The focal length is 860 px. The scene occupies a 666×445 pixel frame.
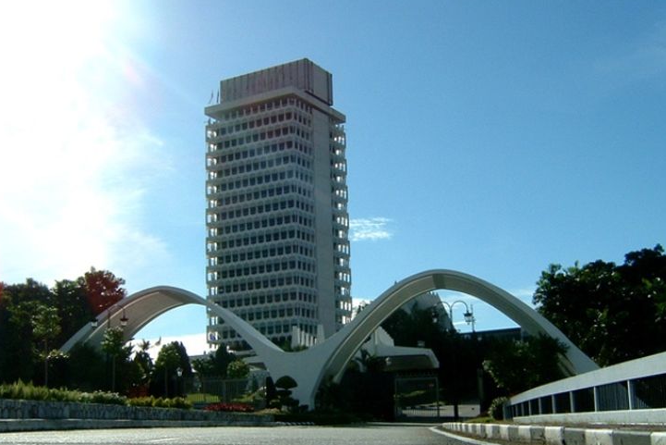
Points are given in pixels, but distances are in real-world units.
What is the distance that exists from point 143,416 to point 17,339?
2927 centimetres

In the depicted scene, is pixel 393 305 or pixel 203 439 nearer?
pixel 203 439

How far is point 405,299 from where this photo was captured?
62.6 m

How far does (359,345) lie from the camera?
65667 mm

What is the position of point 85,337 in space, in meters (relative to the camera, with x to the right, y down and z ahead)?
(-19.34, 8.95, 67.35)

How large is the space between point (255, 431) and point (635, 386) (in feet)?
28.8

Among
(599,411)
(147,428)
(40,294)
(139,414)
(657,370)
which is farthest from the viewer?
(40,294)

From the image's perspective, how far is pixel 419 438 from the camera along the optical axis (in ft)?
44.4

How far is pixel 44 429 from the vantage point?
17587 millimetres

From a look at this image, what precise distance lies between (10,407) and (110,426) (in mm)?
3496

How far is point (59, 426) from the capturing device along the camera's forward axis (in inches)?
715

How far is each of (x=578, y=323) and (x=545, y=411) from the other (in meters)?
27.8

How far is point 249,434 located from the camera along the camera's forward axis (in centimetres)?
1487

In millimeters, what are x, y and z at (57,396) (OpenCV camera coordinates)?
(-7157, 4515, 22418)

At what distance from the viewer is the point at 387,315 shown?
6373cm

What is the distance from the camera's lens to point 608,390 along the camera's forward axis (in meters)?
12.6

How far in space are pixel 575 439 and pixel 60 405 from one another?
630 inches

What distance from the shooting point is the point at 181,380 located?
61.5 m

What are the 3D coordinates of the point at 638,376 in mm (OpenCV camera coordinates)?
(3822, 1917, 10760)

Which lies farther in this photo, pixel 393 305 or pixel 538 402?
pixel 393 305

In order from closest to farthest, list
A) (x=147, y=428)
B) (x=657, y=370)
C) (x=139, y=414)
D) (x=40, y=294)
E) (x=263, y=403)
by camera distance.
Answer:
(x=657, y=370), (x=147, y=428), (x=139, y=414), (x=263, y=403), (x=40, y=294)

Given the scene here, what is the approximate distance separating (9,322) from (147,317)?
20170 mm

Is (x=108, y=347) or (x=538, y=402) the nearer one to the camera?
(x=538, y=402)
